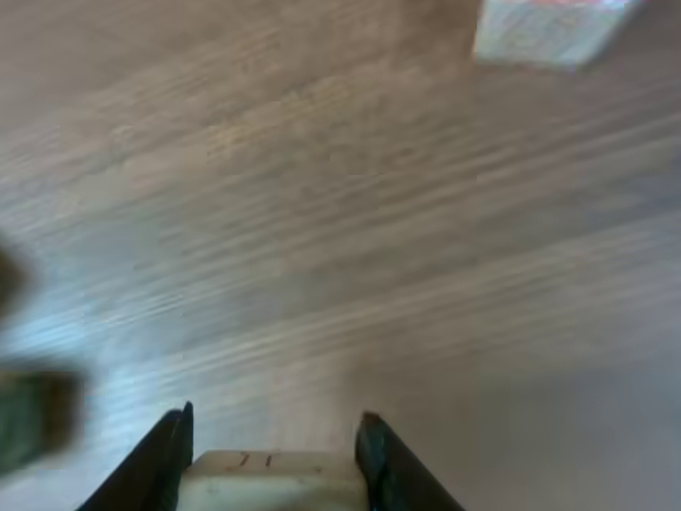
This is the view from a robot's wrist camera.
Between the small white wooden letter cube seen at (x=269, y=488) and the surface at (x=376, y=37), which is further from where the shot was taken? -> The surface at (x=376, y=37).
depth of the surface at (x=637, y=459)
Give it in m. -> 0.129 meters.
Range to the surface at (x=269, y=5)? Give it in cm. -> 15.3 centimeters.
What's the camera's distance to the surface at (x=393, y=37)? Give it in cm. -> 14.8 centimeters.
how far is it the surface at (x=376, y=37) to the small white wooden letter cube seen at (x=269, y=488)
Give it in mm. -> 125 millimeters.
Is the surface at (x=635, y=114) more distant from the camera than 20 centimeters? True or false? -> False.
